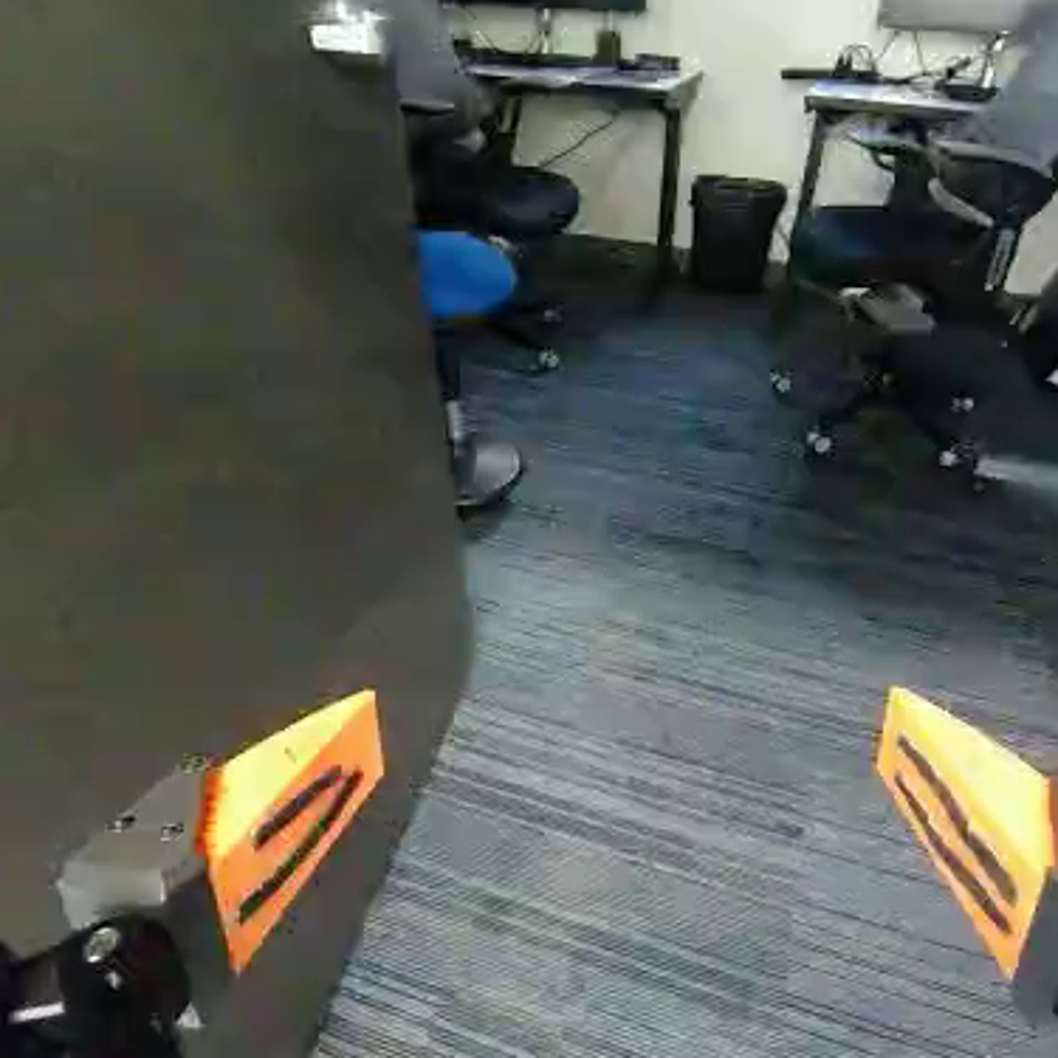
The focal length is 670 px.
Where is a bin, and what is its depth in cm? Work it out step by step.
Pixel: (737, 229)
Edge pixels: (692, 232), (771, 238)
Size in pixels = √((771 - 692)² + (238 - 232)²) = 79 px
Physical size ≈ 31.9 cm
Depth = focal length · physical size / size in pixels = 670 · 31.9 / 79 = 270.5 cm
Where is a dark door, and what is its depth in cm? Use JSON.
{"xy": [26, 472], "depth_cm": 36.9}
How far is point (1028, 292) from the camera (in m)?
2.658
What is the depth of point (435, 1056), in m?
0.835
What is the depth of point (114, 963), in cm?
10.0
